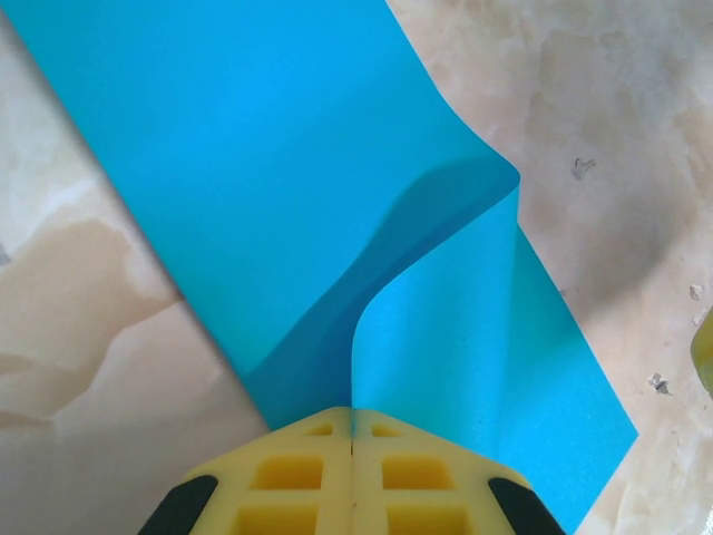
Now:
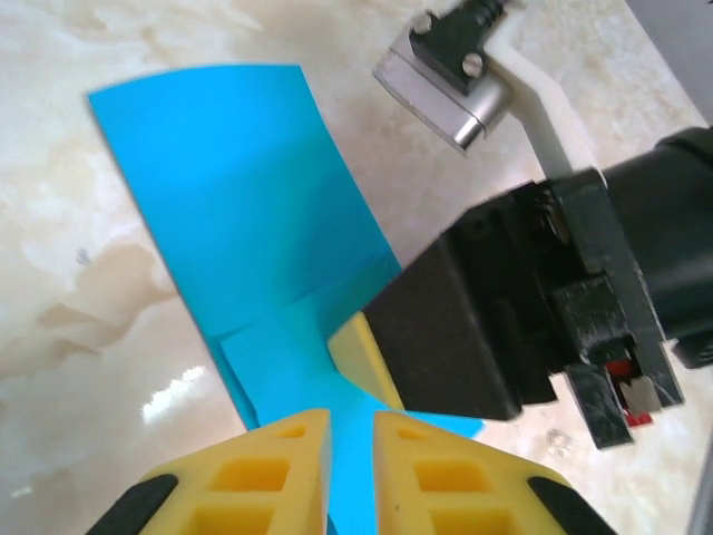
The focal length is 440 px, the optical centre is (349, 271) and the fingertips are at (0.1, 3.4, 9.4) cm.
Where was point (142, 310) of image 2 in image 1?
[115, 336]
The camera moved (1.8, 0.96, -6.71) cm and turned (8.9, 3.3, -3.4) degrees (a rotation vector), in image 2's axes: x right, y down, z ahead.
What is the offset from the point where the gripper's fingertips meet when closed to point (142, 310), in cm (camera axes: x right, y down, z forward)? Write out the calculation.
Match in image 1: (115, 336)
Lens distortion: small
Corrected for the turn = (115, 336) rotated by (-8.9, -3.3, 3.4) degrees = (67, 396)
Disparity in y = 396 - 310 = 86 px
Pixels from centre = 396 - 271 = 125 px
Depth = (focal length · move down - pixels from centre · move ahead) / disparity = (440 · 0.96 - 125 · (-6.71)) / 86 = (422.4 - (-838.75)) / 86 = 1261.15 / 86 = 14.7 cm
Right of the camera = (x - centre x) · depth / focal length = (142 - 349) · 14.7 / 440 = -6.9 cm
Down from the camera = (y - centre y) · depth / focal length = (310 - 271) · 14.7 / 440 = 1.3 cm
Offset = (right, down, depth) - fingertips = (-6.9, 1.3, 14.7) - (0.1, 3.4, 9.4) = (-7.0, -2.1, 5.3) cm
Between the fingers? no
